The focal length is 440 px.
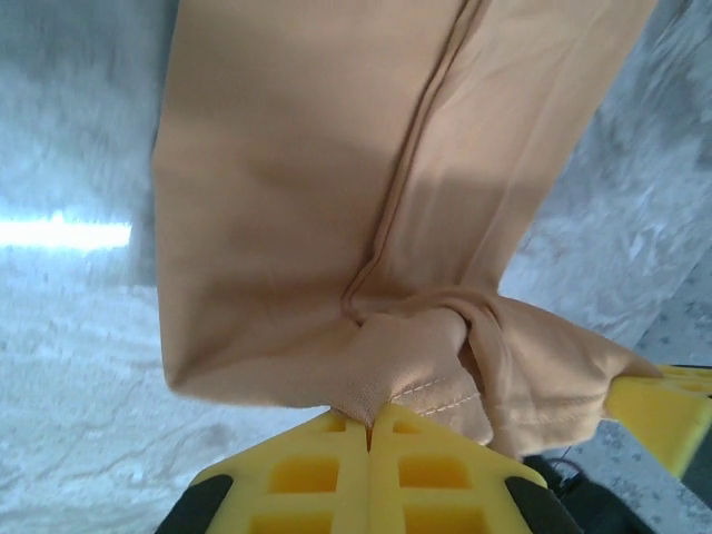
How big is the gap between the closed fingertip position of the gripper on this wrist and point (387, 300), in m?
0.117

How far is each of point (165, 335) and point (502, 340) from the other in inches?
4.97

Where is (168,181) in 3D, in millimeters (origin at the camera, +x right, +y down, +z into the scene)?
(-60, -27, 135)

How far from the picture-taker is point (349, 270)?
19.5cm

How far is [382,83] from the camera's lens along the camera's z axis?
158 mm

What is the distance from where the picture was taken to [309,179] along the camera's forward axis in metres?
0.163

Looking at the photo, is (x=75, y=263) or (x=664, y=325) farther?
(x=664, y=325)

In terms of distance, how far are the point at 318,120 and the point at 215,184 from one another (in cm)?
4.2

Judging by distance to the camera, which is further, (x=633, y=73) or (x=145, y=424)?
(x=633, y=73)

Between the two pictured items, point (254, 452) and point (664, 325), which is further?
point (664, 325)

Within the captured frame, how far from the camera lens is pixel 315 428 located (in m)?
0.079

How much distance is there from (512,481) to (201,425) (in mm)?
177

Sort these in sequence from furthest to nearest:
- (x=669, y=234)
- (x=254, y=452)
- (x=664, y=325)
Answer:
(x=664, y=325), (x=669, y=234), (x=254, y=452)

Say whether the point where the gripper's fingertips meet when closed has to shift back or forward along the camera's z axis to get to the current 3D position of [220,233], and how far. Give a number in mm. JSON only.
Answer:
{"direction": "forward", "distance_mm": 60}

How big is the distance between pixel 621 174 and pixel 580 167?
0.060 metres

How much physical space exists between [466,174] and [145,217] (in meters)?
0.140

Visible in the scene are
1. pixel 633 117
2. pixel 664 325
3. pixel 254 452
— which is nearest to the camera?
pixel 254 452

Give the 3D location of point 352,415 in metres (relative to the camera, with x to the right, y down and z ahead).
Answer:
(-0.002, 0.028, 0.083)

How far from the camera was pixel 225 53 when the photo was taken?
12.4 cm

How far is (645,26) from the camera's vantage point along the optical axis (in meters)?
0.227

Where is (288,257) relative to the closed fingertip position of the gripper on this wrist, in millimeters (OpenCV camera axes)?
(-30, -39, 81)

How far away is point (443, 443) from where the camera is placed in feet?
0.237

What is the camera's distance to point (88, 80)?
0.363ft

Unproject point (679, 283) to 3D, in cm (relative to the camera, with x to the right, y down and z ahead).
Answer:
(40.2, 2.0, 54.6)

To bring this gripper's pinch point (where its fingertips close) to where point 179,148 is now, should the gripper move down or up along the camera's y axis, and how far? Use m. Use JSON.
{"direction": "up", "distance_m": 0.071}

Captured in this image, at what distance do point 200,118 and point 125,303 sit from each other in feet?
0.226

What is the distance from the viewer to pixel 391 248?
198 mm
